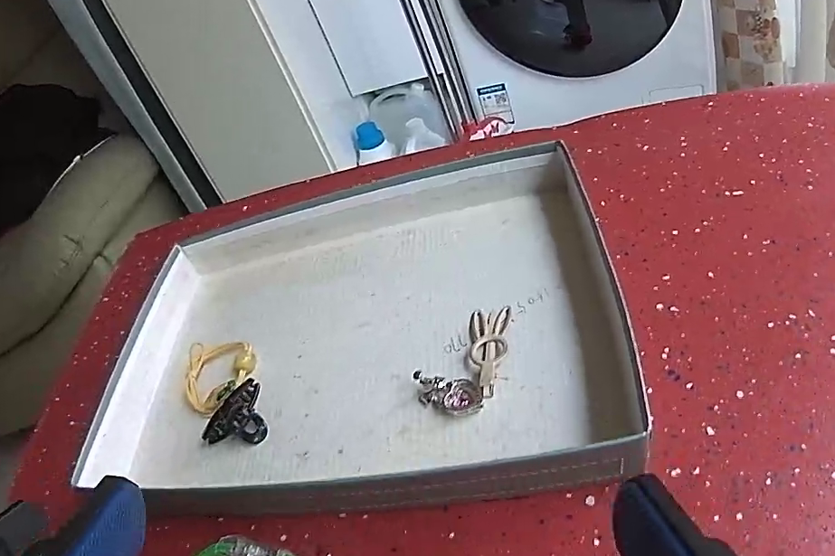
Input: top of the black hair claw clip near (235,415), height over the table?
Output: It reaches 0.8 in.
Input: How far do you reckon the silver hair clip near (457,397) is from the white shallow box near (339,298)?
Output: It comes to 4.6 in.
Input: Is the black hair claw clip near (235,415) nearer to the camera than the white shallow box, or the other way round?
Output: I'd say the black hair claw clip.
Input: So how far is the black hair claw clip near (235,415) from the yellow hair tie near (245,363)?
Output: ~1.6 in
